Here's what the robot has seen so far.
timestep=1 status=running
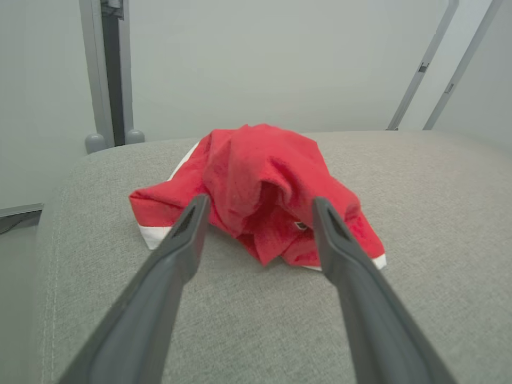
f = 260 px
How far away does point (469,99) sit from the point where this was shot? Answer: 859 mm.
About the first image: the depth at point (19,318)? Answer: 461 mm.
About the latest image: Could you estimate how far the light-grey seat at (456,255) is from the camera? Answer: 234 mm.
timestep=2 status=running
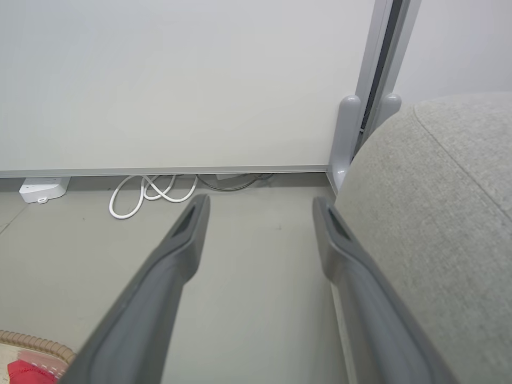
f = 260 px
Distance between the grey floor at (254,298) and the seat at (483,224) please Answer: 372 mm.
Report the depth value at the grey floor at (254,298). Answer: 443 mm.
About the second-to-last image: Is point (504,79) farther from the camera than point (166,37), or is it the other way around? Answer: Point (504,79).
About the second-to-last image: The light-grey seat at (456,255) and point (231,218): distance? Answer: 216 mm.
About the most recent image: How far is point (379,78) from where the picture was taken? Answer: 478 mm.
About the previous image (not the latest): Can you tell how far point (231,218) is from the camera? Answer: 177 mm.
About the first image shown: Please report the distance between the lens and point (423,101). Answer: 1015 mm.
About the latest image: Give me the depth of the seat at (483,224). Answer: 131 mm.
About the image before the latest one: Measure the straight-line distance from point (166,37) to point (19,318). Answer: 598 mm.
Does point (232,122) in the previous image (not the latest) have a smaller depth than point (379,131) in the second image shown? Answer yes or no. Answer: No.
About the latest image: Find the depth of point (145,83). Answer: 469 mm.
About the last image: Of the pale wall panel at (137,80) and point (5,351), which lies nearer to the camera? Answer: Point (5,351).
